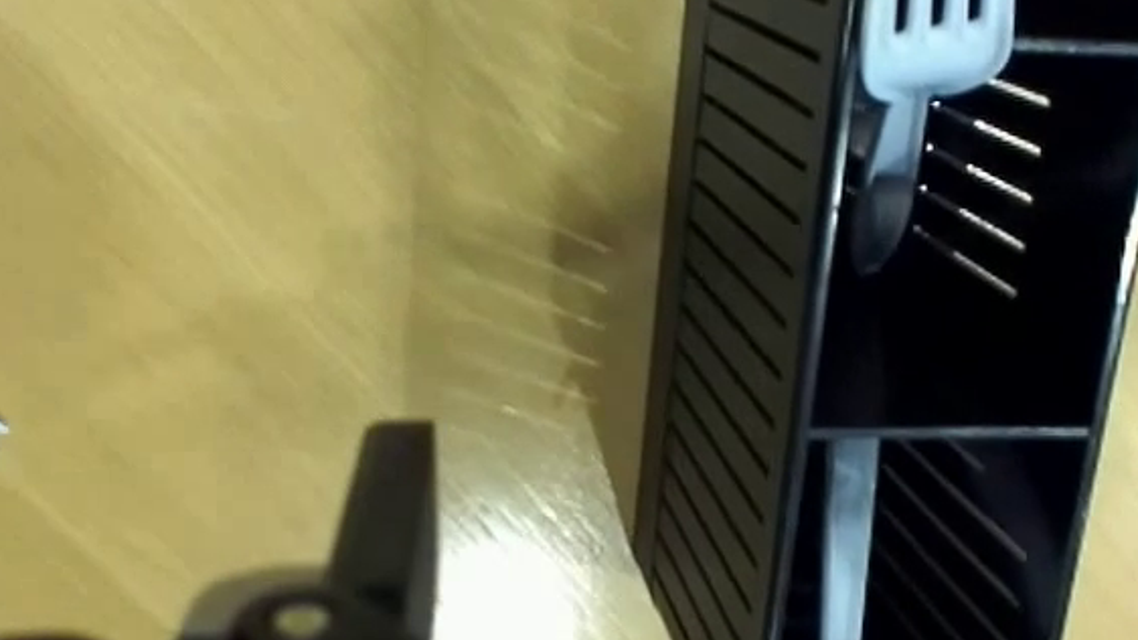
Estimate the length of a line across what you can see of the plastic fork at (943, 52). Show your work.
Actual size ~ 2.8 cm
Edge pixels: (859, 50), (1009, 55)
Size in the image = sqrt((1009 - 859)**2 + (55 - 50)**2) = 150 px
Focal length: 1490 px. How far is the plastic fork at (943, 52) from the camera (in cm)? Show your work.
Distance from the camera = focal length * actual size / size in the image = 1490 * 2.8 / 150 = 27.8 cm
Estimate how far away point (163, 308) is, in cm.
34.3
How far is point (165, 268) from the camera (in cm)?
34.0
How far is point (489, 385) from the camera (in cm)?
36.6
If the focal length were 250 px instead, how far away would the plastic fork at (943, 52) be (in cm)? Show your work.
Distance from the camera = focal length * actual size / size in the image = 250 * 2.8 / 150 = 4.7 cm
